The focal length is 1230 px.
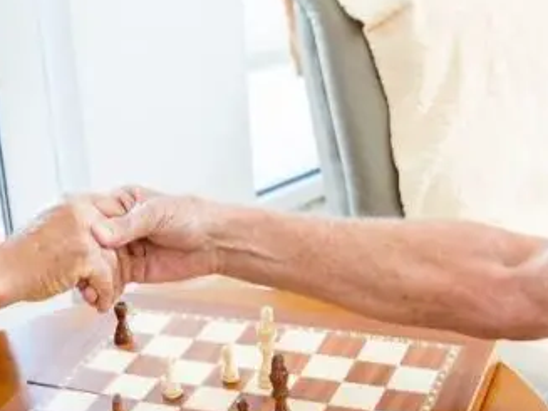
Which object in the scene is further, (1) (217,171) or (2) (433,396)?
(1) (217,171)

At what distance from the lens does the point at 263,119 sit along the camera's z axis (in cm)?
426

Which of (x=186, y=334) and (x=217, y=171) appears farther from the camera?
(x=217, y=171)

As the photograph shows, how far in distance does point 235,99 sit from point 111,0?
507mm

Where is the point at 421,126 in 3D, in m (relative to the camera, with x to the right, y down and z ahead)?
(0.27, -0.15, 2.35)

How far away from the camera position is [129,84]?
316cm

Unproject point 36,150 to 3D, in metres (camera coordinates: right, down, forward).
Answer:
(-0.61, -0.14, 3.12)

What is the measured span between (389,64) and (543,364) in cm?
91

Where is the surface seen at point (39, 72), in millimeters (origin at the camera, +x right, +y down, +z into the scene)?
(-584, -330, 3030)

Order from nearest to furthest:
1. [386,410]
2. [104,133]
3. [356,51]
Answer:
[386,410] < [356,51] < [104,133]

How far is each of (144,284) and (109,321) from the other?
83mm

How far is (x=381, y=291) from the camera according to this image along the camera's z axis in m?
1.55

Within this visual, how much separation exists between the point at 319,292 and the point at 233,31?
1857mm

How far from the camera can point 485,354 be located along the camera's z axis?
1.50 meters

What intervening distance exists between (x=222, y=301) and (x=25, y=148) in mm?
1518

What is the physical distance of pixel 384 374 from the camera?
1479 millimetres

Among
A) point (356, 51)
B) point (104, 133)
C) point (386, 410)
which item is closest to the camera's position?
point (386, 410)

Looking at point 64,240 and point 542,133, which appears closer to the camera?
point 64,240

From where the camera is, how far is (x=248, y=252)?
1622 mm

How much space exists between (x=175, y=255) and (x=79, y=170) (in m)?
1.55

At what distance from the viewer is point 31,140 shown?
10.2 ft

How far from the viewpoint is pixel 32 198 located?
10.4ft

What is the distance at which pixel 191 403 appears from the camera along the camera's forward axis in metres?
1.45
